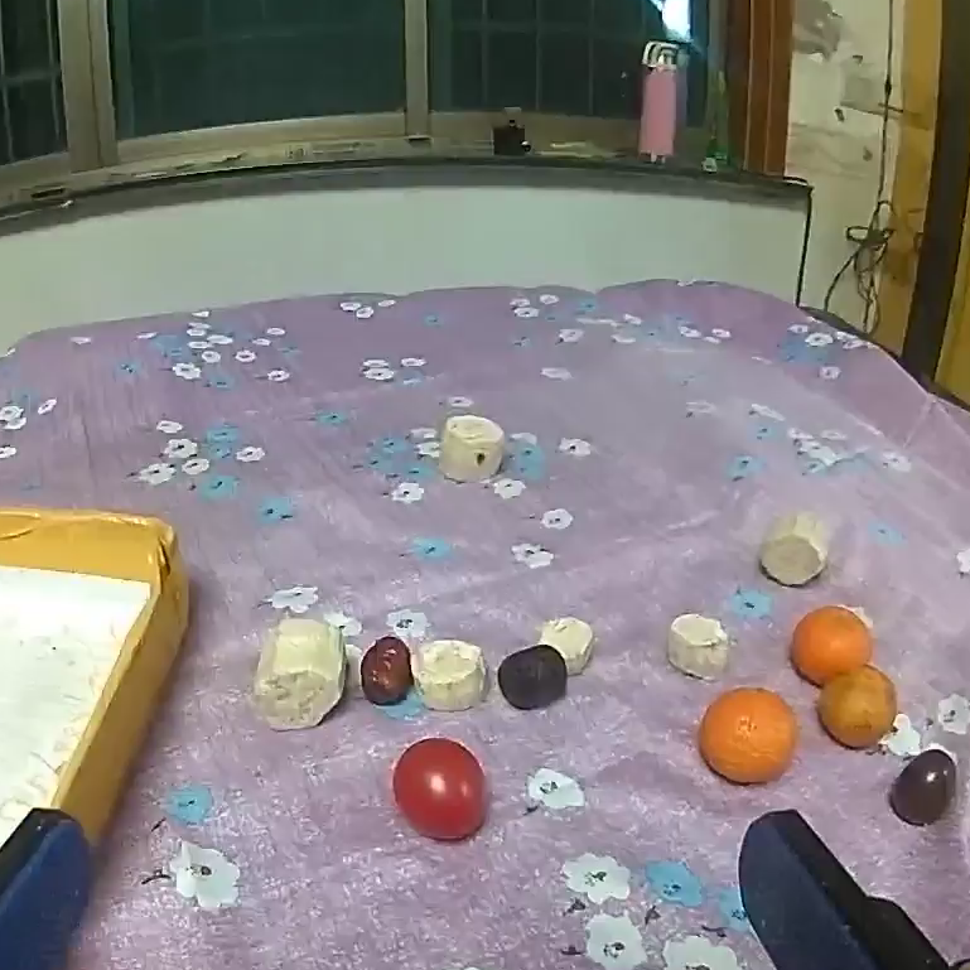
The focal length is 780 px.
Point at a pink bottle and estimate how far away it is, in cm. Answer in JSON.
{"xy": [659, 104], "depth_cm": 114.5}
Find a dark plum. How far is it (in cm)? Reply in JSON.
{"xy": [923, 787], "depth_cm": 22.0}
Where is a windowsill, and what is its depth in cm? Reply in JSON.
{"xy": [299, 167], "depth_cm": 118.0}
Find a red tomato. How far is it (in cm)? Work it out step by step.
Location: (440, 787)
Edges: (440, 737), (440, 841)
Apparent size = 841 - 737 = 104 px
Physical size ~ 3.2 cm
Distance = focal length * physical size / apparent size = 780 * 3.2 / 104 = 24.0 cm
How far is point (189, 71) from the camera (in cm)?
118.0
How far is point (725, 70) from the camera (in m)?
1.16
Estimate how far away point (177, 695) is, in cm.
28.9
